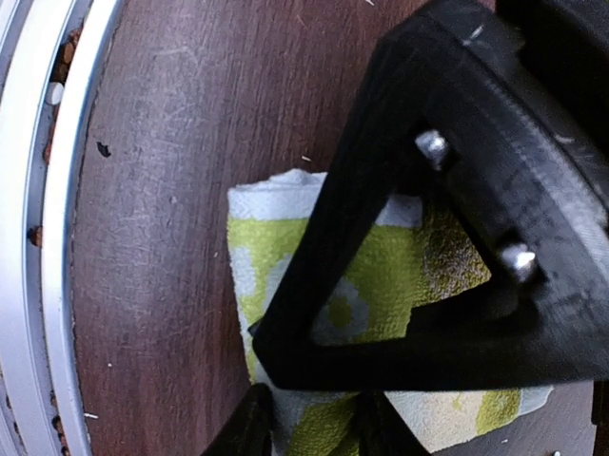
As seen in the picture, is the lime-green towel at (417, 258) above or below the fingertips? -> above
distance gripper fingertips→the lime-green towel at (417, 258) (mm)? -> around 54 mm
